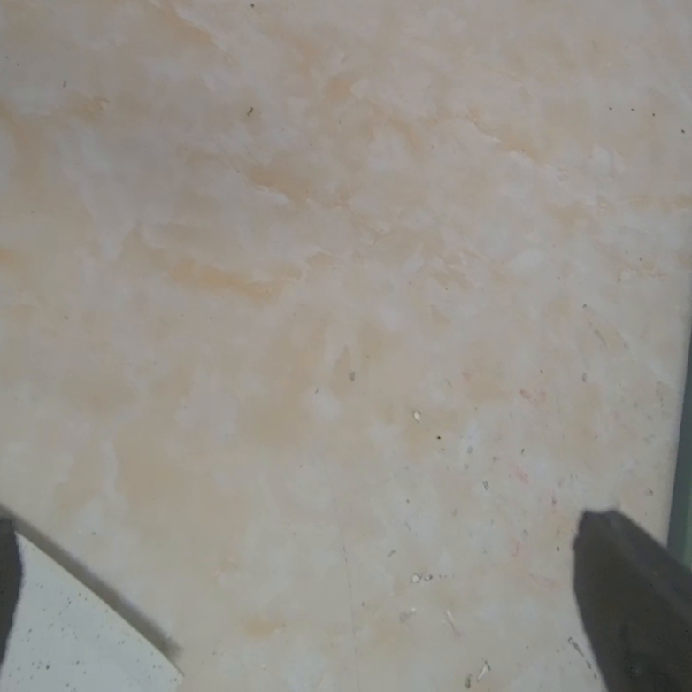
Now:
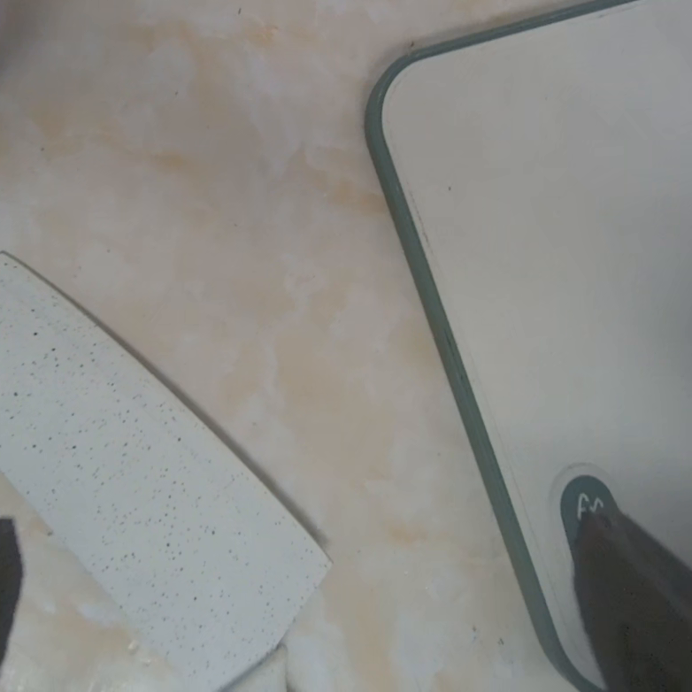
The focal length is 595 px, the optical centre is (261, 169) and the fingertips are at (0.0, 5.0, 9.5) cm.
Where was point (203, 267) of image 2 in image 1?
[30, 368]
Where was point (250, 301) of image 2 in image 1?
[85, 398]
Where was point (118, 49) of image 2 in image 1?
out of view
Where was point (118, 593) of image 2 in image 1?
out of view
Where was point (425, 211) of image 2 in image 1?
[272, 283]
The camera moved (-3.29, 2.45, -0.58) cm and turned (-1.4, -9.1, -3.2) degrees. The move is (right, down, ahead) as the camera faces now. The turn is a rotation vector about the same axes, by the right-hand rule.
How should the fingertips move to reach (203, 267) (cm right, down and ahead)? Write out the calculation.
Match in image 1: (30, 368)
Lens distortion: small
Without the rotation = (30, 368) rotated by (1.4, 9.1, 3.2) degrees = (125, 333)
Shift in x = 125 − 203 = -78 px
Pixels from centre = 125 − 261 = -136 px
Depth = (focal length × move right − pixels from centre × move ahead) ÷ shift = (595 × (-3.29) − (-136) × (-0.58)) ÷ (-78) = (-1957.55 − 78.88) ÷ (-78) = -2036.43 ÷ (-78) = 26.1 cm
Right of the camera ≈ -2.6 cm
Down from the camera ≈ 4.1 cm
Offset = (right, down, depth) − fingertips = (-2.6, 4.1, 26.1) − (0.0, 5.0, 9.5) = (-2.6, -0.9, 16.6) cm
Would the fingertips close on that exact spot? no
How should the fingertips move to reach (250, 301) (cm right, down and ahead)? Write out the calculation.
Match in image 1: (85, 398)
Lens distortion: small
Without the rotation = (85, 398) rotated by (1.4, 9.1, 3.2) degrees = (174, 367)
Shift in x = 174 − 250 = -76 px
Pixels from centre = 174 − 261 = -87 px
Depth = (focal length × move right − pixels from centre × move ahead) ÷ shift = (595 × (-3.29) − (-87) × (-0.58)) ÷ (-76) = (-1957.55 − 50.46) ÷ (-76) = -2008.01 ÷ (-76) = 26.4 cm
Right of the camera ≈ -0.5 cm
Down from the camera ≈ 5.5 cm
Offset = (right, down, depth) − fingertips = (-0.5, 5.5, 26.4) − (0.0, 5.0, 9.5) = (-0.5, 0.5, 16.9) cm
Would the fingertips close on that exact spot? no
